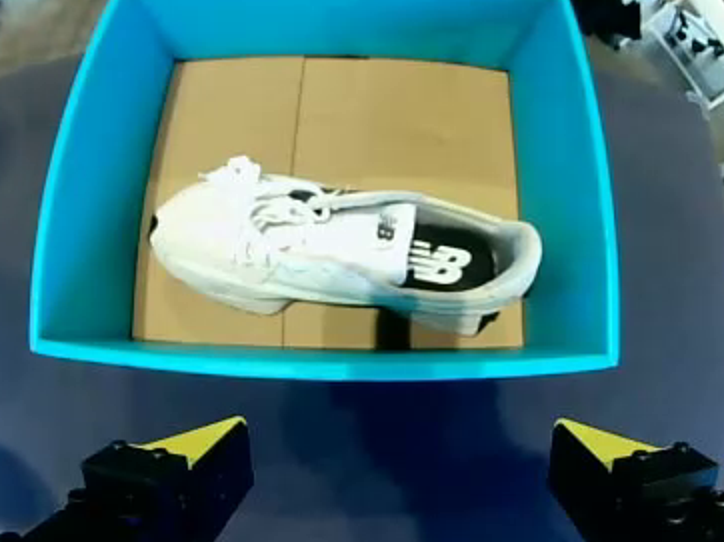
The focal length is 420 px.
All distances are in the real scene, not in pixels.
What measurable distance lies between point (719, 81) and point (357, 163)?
2212 mm

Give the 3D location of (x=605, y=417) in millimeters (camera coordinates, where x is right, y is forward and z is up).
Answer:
(237, 348, -146)

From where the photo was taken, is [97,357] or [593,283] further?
[593,283]

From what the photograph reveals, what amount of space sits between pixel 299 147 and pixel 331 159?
3.2cm

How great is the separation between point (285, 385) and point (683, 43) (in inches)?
89.08

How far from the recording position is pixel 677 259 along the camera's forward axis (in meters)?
0.378

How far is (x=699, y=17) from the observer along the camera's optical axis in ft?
4.355

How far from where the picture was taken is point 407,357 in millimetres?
269

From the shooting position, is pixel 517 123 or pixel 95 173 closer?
pixel 95 173

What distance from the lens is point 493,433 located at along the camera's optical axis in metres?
0.344

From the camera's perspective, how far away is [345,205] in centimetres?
26.7

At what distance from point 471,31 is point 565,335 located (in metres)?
0.279

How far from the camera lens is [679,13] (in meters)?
1.279

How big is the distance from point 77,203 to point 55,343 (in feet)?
0.338

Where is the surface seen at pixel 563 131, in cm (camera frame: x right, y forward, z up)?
(15.1, 28.3, 10.8)

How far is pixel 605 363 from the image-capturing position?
0.726 ft

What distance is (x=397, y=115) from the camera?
0.379 meters

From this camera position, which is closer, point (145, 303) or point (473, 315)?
point (473, 315)

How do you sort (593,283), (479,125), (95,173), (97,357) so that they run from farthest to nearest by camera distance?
(479,125)
(95,173)
(593,283)
(97,357)

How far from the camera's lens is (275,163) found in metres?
0.369

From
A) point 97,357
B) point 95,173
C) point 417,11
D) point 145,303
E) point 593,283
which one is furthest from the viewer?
point 145,303

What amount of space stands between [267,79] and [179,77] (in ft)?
0.322

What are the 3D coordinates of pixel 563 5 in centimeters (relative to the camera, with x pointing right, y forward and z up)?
(15.4, 25.9, 21.4)
